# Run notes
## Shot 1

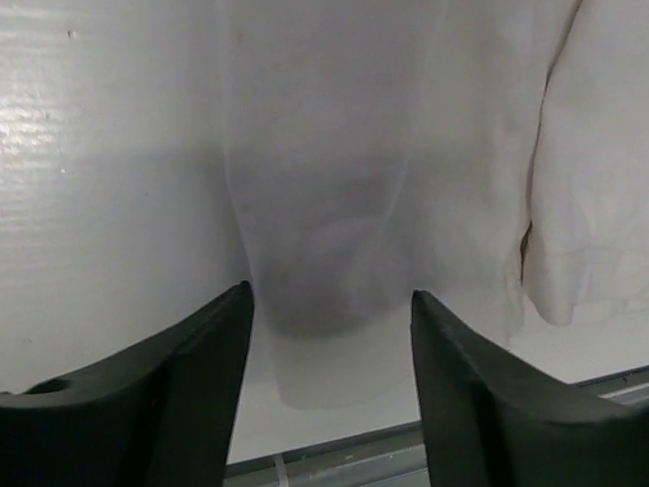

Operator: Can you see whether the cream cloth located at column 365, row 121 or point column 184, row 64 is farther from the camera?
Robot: the cream cloth located at column 365, row 121
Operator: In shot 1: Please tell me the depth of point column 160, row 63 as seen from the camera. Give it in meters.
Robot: 0.131m
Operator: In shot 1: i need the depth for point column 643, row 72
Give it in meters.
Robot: 0.173m
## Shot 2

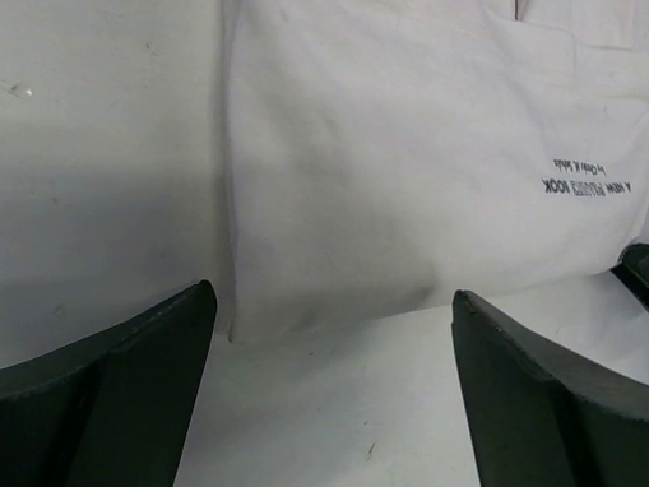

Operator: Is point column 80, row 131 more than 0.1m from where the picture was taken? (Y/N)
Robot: Y
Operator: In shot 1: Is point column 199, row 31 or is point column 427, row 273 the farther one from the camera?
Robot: point column 427, row 273
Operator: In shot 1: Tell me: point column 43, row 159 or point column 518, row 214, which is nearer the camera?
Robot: point column 43, row 159
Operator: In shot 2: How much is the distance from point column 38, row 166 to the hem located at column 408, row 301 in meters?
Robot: 0.112m
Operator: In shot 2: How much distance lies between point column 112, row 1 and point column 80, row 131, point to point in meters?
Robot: 0.035m
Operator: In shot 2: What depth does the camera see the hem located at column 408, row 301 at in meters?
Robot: 0.165m
